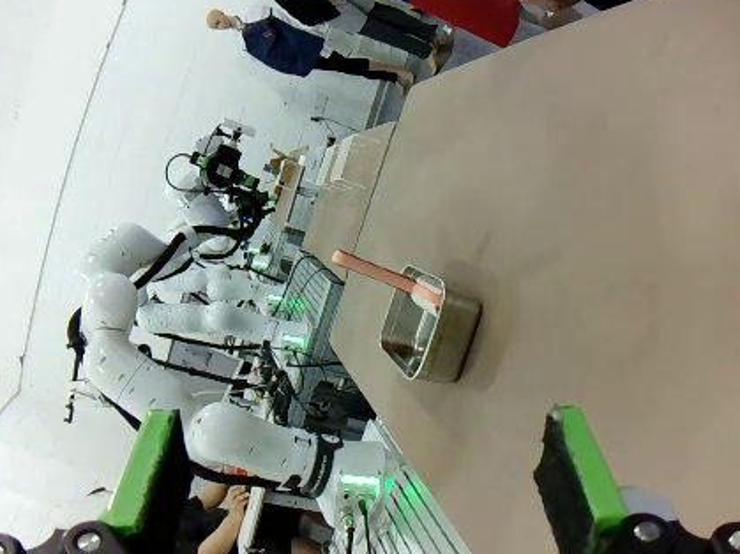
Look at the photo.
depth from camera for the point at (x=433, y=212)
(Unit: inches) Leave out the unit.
39.5
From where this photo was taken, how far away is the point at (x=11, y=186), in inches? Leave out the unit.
169.5
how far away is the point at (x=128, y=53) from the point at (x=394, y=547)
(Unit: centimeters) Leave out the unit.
432.9
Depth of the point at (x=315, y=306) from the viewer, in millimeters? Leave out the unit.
2522
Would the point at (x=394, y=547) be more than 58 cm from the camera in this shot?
Yep
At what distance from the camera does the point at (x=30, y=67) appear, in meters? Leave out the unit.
4.167
